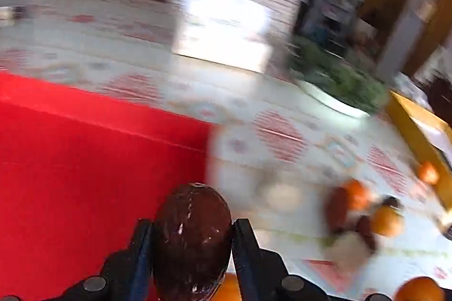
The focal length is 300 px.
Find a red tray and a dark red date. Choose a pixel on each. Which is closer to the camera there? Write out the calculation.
Red tray: at (13, 192), depth ≈ 19.4 cm
Dark red date: at (191, 252), depth ≈ 10.0 cm
Compare the depths: 10.0 < 19.4
Closer: dark red date
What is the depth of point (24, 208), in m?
0.187
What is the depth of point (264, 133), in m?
0.337
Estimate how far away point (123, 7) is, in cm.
58.5
